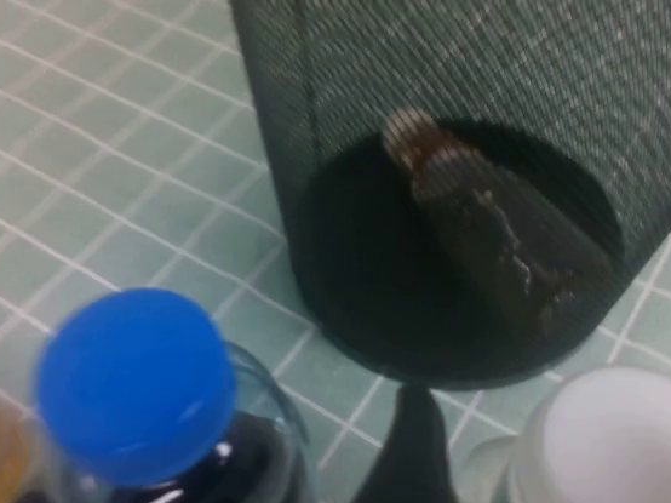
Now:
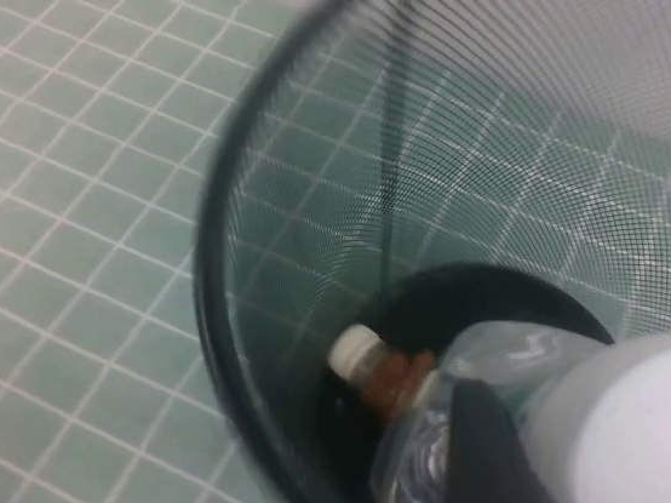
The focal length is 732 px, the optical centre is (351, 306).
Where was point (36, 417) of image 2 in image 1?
[69, 204]
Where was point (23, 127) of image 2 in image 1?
out of view
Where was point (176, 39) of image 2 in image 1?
out of view
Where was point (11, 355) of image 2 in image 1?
[51, 149]
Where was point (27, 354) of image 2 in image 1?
[66, 149]
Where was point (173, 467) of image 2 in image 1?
[198, 257]
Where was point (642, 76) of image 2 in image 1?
out of view
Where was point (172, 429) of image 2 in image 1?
[201, 224]
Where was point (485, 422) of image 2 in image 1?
on the gripper
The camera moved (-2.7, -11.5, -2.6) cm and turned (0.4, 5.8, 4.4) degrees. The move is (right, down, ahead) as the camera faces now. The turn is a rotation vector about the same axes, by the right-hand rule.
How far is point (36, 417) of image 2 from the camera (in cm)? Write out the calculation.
Same point in image 1: (69, 204)
Lens distortion: small
With the camera's turn undone = (69, 204) rotated by (-0.4, -5.8, -4.4) degrees = (-27, 230)
Parallax in y = 230 − 417 = -187 px
Pixels from centre = 230 − 306 = -76 px
Depth = (focal length × move down − pixels from centre × move ahead) ÷ parallax = (732 × (-11.5) − (-76) × (-2.6)) ÷ (-187) = (-8418 − 197.6) ÷ (-187) = -8615.6 ÷ (-187) = 46.1 cm
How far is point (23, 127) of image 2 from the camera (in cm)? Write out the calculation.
Same point in image 1: out of view, so can't triangulate
Depth by eye ≈ 60.3 cm
